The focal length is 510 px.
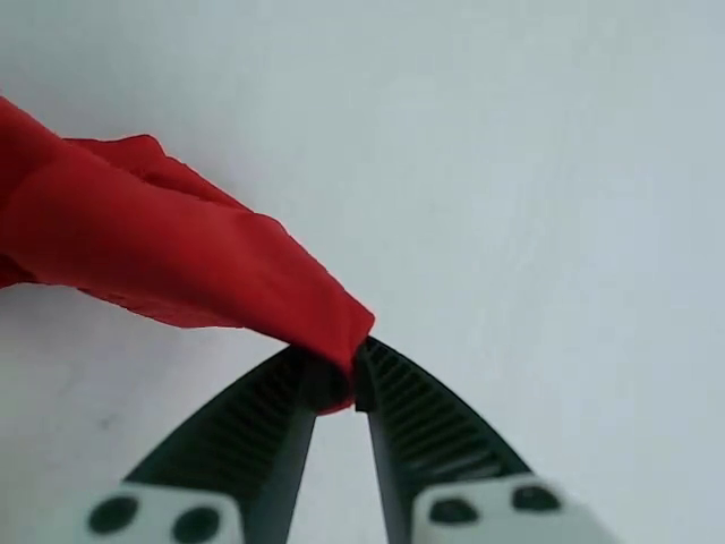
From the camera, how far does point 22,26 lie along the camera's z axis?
0.640ft

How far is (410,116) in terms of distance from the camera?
0.224 m

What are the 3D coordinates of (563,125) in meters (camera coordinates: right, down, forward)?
(0.088, -0.068, 0.237)

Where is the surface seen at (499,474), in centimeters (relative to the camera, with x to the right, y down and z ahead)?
(2.0, 3.3, 8.3)

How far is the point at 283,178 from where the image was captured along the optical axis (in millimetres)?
212

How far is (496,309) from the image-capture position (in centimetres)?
22.7

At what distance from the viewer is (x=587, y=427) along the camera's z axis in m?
0.233

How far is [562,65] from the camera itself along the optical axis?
239 mm

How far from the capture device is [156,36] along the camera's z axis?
8.07 inches

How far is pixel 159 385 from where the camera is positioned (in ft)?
0.654

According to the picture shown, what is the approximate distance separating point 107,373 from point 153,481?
0.435ft

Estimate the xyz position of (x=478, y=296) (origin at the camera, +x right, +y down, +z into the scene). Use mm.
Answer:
(46, 11, 226)

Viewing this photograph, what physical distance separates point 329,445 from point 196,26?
179 millimetres

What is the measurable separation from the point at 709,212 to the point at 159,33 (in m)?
0.262

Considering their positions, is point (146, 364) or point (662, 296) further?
point (662, 296)

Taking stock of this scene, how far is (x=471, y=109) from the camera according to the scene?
229 mm

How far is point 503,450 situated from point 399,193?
0.484 ft

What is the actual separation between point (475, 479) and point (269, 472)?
34 mm

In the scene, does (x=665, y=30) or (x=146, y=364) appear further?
(x=665, y=30)

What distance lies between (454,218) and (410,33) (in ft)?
0.273
